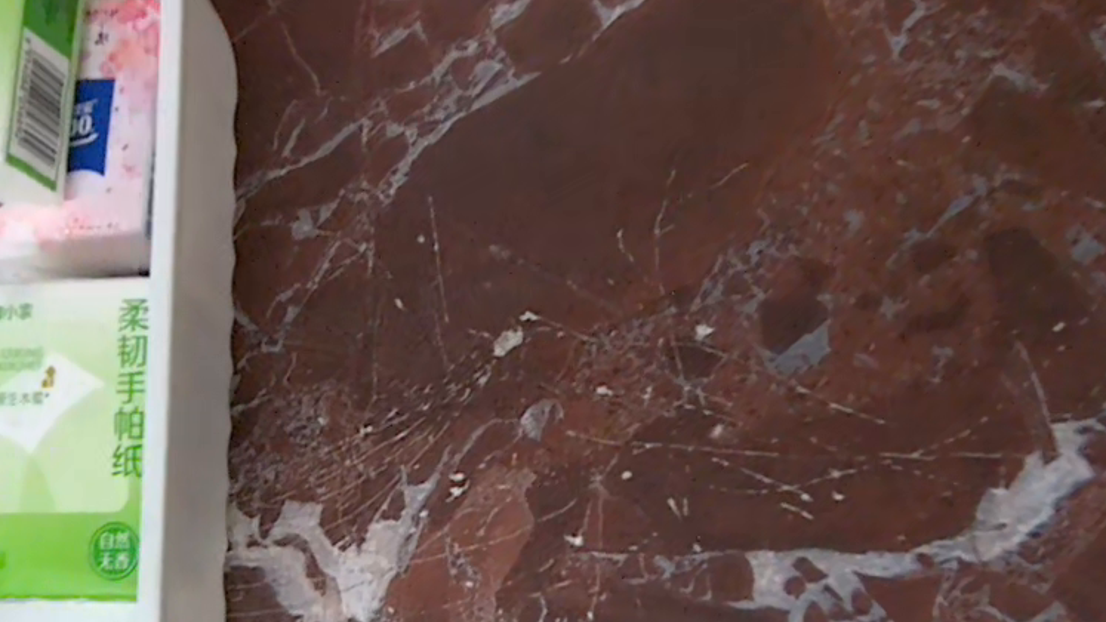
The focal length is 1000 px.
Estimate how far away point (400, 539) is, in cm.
27.6
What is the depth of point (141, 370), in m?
0.238
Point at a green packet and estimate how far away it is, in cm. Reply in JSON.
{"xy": [54, 372], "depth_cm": 23.9}
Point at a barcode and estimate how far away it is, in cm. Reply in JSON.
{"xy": [43, 76], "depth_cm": 26.6}
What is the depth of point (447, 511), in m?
0.274
